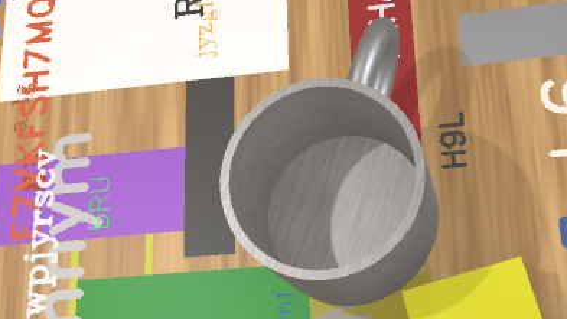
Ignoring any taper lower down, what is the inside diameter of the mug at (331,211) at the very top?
Approximately 2.7 inches.

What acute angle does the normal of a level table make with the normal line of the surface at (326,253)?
Approximately 0 degrees.

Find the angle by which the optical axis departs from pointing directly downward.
Approximately 22 degrees.

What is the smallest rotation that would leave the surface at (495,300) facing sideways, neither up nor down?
Approximately 90 degrees.

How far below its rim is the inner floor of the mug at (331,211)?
Approximately 2.2 inches.

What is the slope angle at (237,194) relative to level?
Approximately 89 degrees.

